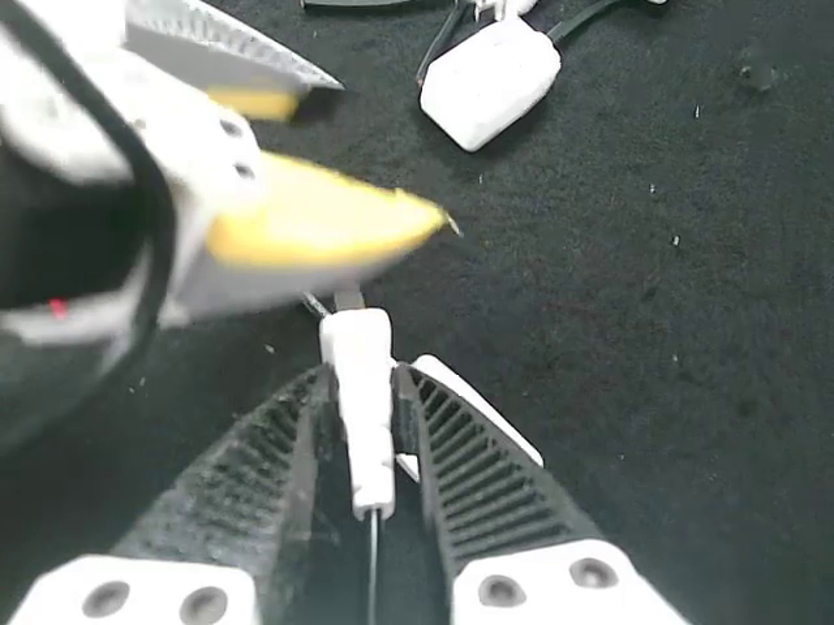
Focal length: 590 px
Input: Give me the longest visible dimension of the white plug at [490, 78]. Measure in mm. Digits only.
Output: 53
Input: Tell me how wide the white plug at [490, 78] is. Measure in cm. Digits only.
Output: 3.4
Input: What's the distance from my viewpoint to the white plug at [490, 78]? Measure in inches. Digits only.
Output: 8.3
